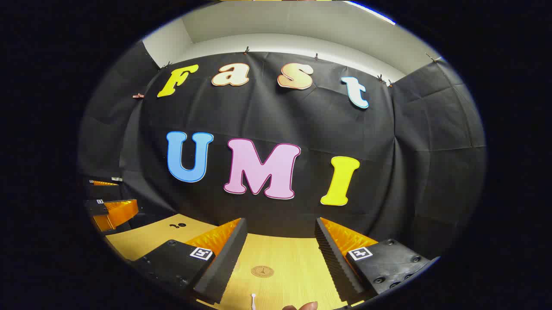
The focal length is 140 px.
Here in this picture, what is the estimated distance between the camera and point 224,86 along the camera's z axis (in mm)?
641

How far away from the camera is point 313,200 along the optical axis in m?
0.680

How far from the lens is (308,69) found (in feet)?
2.282

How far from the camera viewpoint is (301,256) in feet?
1.702

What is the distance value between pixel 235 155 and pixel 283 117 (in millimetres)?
321

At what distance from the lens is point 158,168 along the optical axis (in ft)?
1.992

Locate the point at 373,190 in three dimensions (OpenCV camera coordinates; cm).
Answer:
(60.7, 23.1, 69.0)

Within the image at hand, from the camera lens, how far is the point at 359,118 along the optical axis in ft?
2.292

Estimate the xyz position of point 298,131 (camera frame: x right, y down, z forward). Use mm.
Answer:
(107, -154, 676)

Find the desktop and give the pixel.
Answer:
(293,262)

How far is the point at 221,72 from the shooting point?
0.644 meters

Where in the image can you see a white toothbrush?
[253, 304]

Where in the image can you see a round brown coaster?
(262, 271)

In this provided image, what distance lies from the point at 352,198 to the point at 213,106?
3.180ft

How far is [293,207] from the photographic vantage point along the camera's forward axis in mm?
680

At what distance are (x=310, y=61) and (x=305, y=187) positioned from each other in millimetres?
930

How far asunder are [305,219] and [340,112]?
71.7cm
